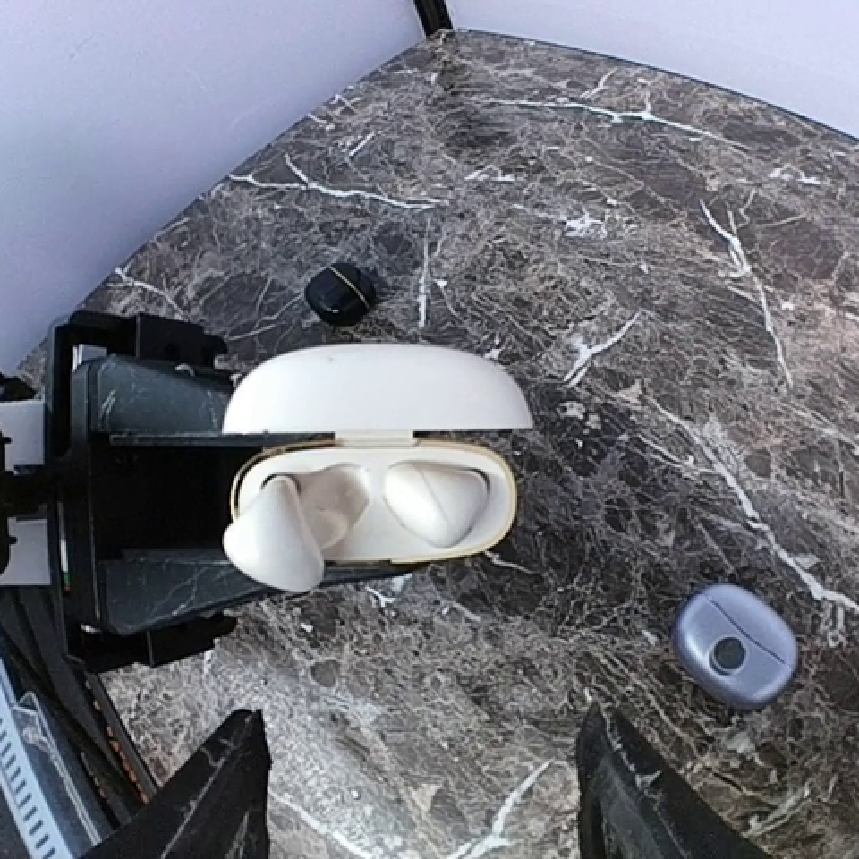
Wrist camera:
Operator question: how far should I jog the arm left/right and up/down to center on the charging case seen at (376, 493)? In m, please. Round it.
The move is 0.01 m to the left and 0.03 m up.
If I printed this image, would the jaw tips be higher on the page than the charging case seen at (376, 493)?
No.
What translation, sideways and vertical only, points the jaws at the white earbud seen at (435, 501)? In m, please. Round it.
The move is 0.00 m to the right and 0.03 m up.
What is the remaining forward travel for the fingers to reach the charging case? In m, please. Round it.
About 0.03 m.
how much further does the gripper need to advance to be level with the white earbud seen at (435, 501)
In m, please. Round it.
0.03 m or so.
